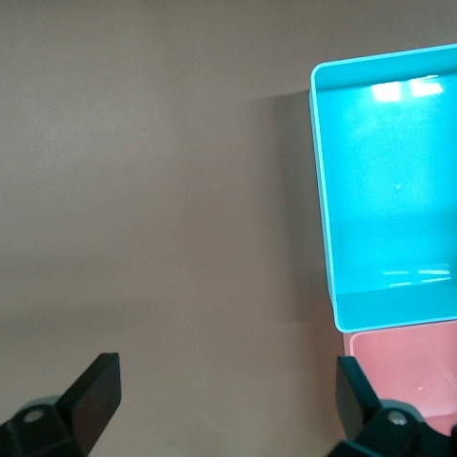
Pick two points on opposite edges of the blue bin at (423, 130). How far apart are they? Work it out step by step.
Real size ~ 31.8 cm
Opposite edges: (419, 49), (446, 319)
Size in pixels = sqrt((446 - 419)**2 + (319 - 49)**2) = 271 px
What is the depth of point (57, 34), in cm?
48.3
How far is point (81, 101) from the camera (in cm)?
49.9
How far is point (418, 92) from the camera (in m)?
0.495
